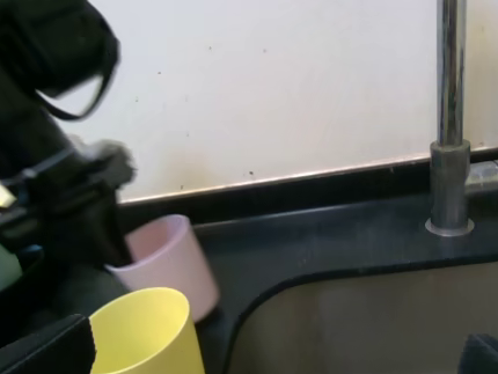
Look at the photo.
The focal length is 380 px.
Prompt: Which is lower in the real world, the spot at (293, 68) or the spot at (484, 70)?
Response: spot at (484, 70)

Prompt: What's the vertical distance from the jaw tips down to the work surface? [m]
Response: 0.166

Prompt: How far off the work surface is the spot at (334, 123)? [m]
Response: 0.105

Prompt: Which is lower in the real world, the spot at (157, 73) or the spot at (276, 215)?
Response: spot at (276, 215)

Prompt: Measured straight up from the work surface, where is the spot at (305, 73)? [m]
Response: 0.169

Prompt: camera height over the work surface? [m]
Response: 0.241

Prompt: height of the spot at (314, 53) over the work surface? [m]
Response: 0.190

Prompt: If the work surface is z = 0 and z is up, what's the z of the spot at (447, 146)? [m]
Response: 0.095

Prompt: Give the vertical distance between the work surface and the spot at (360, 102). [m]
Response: 0.124

